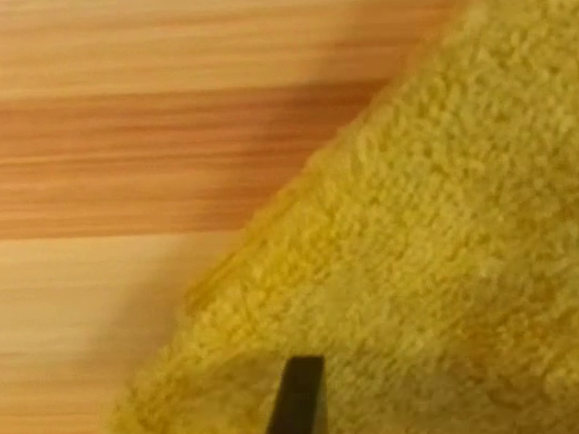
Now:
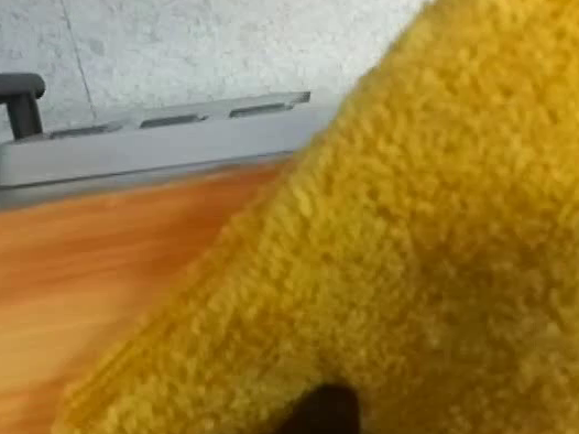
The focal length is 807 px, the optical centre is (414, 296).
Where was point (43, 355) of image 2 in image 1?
out of view
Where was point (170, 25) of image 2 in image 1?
out of view
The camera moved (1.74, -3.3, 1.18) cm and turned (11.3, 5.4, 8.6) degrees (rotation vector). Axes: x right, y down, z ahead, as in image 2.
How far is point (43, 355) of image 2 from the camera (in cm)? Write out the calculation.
In image 1: out of view, so can't triangulate
Depth by eye ~ 14.3 cm
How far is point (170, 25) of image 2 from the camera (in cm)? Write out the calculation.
In image 1: out of view, so can't triangulate
Depth by eye ~ 65.0 cm
